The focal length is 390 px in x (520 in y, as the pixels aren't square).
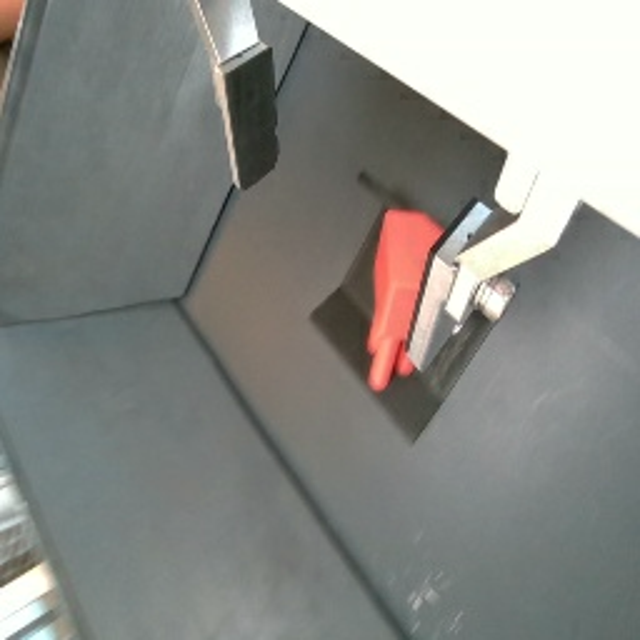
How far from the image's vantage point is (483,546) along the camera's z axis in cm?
31.8

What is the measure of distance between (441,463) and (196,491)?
0.234m

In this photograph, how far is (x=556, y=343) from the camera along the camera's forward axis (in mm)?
290

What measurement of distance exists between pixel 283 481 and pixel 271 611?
8.8cm

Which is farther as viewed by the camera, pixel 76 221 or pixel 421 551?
pixel 76 221

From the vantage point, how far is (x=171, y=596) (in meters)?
0.347

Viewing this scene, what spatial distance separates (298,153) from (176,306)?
0.208 meters

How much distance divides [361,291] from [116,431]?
0.276 metres

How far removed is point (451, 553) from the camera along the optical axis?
330 mm

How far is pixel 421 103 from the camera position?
33.4 centimetres

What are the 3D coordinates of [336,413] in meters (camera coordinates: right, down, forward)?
(0.023, 0.068, 0.379)

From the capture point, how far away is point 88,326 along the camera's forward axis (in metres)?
0.455

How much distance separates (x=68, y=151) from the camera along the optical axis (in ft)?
1.296

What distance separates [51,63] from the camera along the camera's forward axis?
0.366 m

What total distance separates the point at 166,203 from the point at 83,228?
9.3 centimetres

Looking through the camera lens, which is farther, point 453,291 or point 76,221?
point 76,221

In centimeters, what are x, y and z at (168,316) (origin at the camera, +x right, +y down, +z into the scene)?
(-17.3, -0.3, 46.9)

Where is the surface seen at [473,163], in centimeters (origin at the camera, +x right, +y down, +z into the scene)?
(13.1, -9.5, 31.6)

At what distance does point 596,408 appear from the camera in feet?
0.918

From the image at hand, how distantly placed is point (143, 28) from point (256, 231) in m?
0.176

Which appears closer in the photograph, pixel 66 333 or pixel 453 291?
pixel 453 291

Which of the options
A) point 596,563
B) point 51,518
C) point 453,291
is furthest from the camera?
point 51,518

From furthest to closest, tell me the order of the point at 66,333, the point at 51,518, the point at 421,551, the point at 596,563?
the point at 66,333 > the point at 51,518 > the point at 421,551 > the point at 596,563
